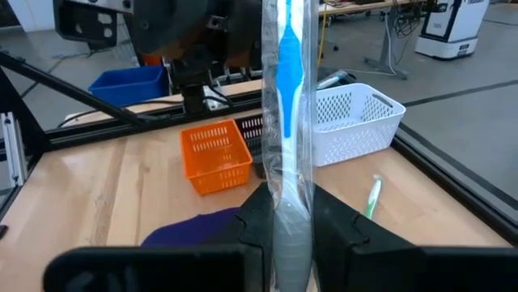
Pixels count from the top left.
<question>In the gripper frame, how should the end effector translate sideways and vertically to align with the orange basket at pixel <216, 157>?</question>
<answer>10.1 centimetres left, 15.3 centimetres down</answer>
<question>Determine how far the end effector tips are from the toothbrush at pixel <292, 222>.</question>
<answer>2.3 centimetres</answer>
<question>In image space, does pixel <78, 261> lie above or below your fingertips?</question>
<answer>below</answer>
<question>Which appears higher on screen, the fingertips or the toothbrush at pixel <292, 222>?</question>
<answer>the fingertips</answer>
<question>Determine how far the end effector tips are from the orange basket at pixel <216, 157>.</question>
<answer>44.0 centimetres</answer>
